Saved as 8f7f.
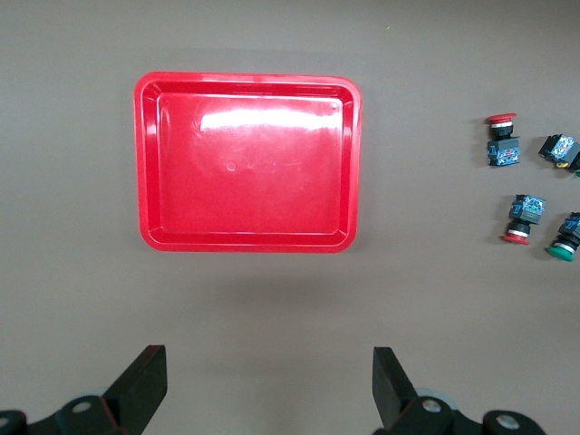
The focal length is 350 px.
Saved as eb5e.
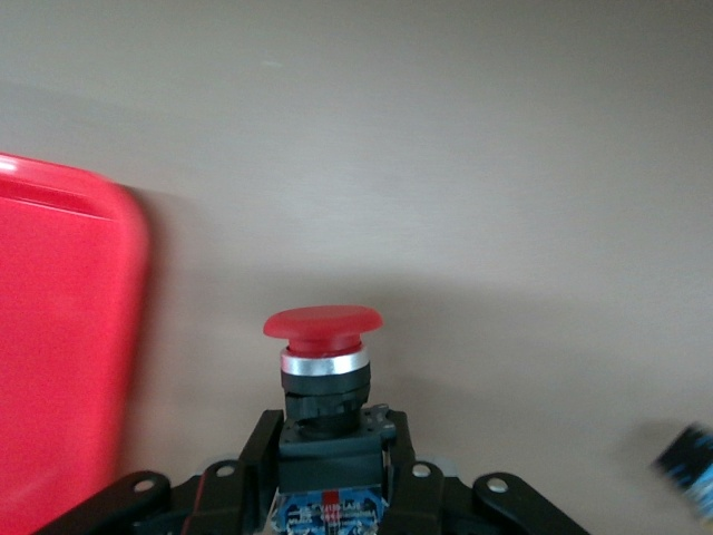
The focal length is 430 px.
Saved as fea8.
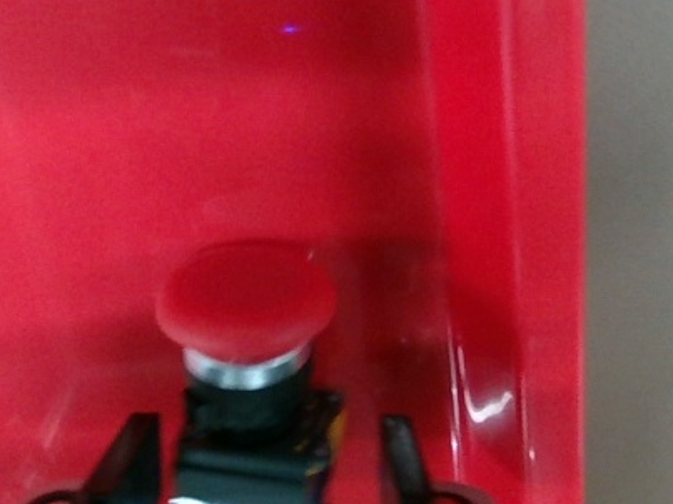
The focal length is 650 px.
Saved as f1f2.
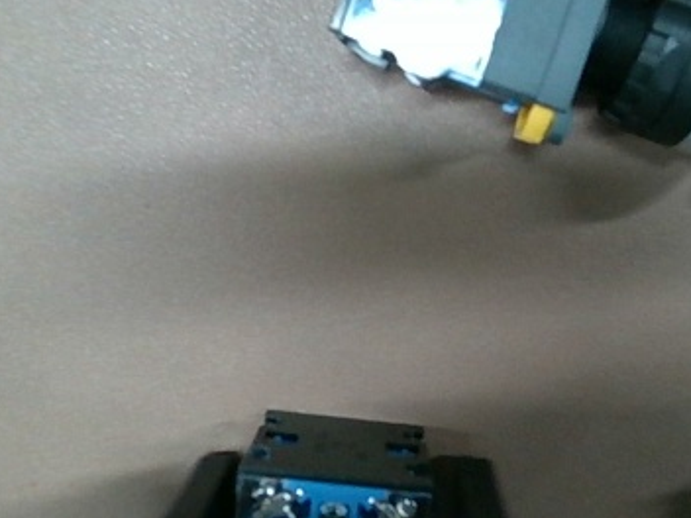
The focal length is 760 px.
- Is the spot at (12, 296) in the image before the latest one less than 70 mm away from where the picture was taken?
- nope
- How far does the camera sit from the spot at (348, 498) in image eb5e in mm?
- 131 mm
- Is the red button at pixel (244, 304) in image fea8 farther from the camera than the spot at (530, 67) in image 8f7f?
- nope
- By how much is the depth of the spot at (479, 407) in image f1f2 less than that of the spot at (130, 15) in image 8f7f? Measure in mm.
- 352 mm
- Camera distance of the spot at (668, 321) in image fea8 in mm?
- 172 mm
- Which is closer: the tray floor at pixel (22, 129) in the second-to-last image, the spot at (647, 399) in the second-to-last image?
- the tray floor at pixel (22, 129) in the second-to-last image
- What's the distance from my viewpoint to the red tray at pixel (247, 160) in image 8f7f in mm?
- 549 mm
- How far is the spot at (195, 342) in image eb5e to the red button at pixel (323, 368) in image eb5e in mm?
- 147 mm
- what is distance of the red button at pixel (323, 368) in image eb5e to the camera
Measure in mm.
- 134 mm
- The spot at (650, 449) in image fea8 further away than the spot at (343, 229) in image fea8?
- yep
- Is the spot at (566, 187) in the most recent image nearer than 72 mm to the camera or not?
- nope
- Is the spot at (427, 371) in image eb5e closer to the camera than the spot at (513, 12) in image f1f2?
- nope
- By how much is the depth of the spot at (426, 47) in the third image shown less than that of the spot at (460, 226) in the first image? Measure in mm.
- 444 mm
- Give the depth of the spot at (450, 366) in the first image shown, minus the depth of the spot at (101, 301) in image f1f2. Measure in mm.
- 464 mm
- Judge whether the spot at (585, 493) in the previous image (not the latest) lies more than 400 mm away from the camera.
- nope
